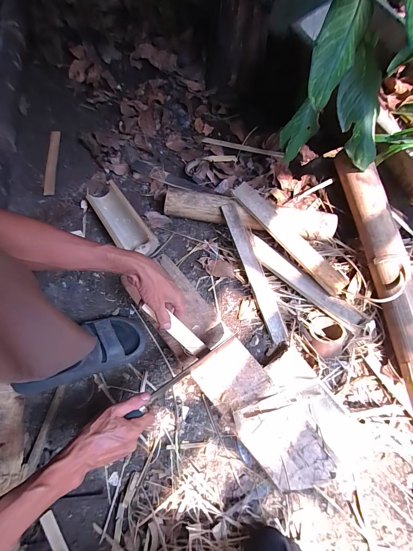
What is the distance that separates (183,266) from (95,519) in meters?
0.52

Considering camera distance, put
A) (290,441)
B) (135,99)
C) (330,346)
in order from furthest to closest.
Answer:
(135,99) → (330,346) → (290,441)

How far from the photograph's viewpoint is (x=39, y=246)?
1.248ft

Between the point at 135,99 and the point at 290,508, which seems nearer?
the point at 290,508

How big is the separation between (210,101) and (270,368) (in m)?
0.93

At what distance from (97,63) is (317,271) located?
43.15 inches

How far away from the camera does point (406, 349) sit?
58.5 cm

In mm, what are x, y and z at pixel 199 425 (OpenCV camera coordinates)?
(-14, 302, 561)

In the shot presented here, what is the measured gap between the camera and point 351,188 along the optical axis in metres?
0.68

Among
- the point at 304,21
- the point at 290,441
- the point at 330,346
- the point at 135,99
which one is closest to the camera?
the point at 290,441

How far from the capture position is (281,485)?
481 millimetres

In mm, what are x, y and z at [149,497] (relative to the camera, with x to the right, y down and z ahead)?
(-106, 412, 517)

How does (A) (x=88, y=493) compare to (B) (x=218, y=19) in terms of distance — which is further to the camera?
(B) (x=218, y=19)

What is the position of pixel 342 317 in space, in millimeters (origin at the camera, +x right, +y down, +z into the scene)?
(301, 92, 616)

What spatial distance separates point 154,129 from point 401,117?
70.3 centimetres

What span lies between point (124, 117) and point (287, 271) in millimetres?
705

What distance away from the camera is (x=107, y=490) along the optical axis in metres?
0.51

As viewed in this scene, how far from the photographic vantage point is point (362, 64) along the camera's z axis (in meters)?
0.57

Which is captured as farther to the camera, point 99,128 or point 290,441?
point 99,128

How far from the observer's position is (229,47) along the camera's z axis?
924 millimetres

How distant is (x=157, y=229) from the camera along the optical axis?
0.73m

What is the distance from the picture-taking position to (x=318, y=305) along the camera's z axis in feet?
2.09

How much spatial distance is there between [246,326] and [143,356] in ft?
0.77
